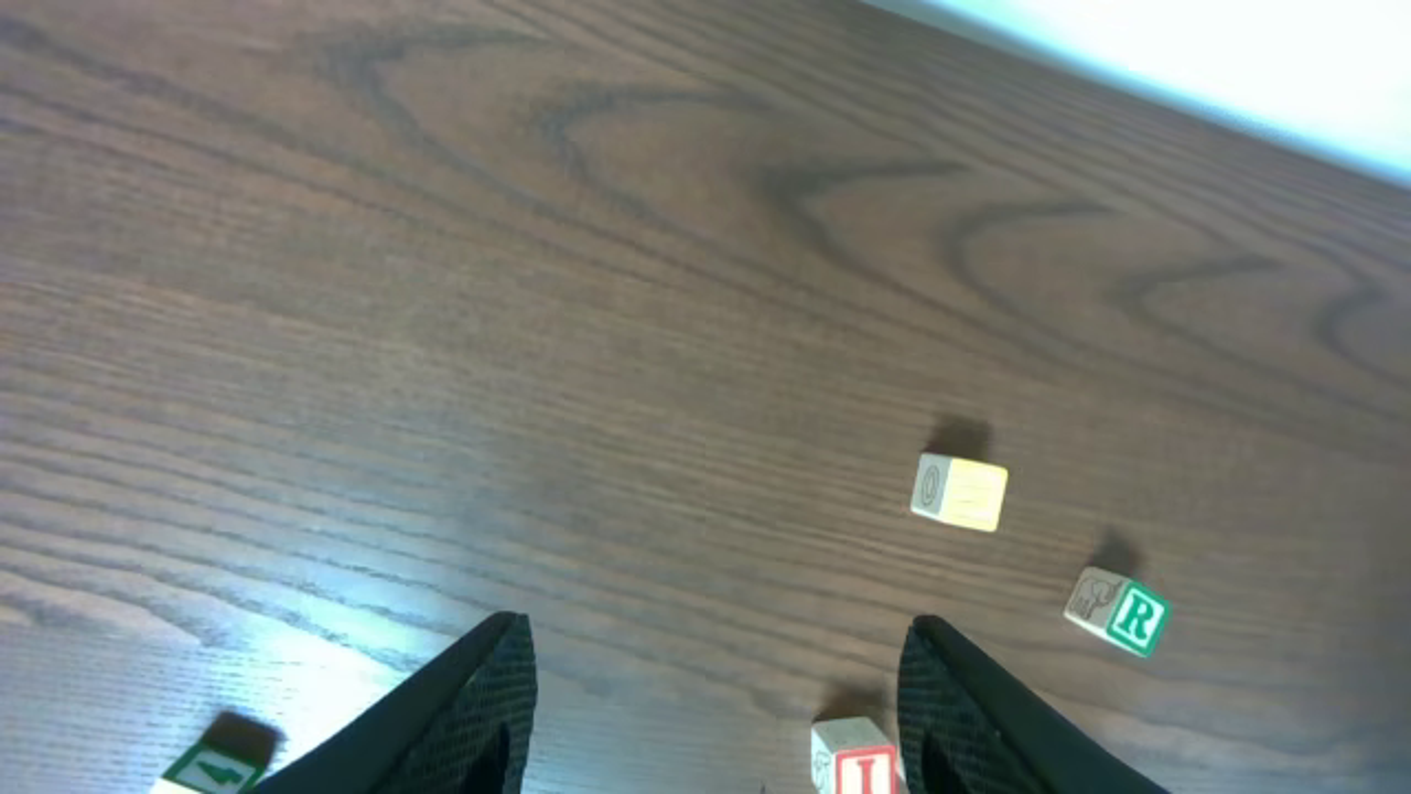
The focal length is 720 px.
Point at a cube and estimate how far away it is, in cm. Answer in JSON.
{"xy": [957, 495], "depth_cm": 33.3}
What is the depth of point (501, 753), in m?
0.086
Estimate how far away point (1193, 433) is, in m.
0.394
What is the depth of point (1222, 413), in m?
0.398
